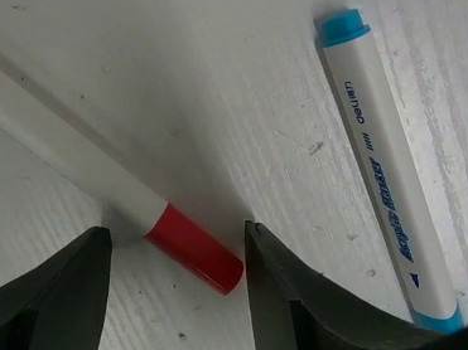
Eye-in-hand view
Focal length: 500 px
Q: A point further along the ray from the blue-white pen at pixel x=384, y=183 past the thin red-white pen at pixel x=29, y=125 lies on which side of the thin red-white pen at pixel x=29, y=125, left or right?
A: Left
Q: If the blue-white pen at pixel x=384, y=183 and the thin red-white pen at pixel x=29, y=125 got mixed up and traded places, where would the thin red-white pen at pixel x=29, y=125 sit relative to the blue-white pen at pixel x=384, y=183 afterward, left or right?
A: Right
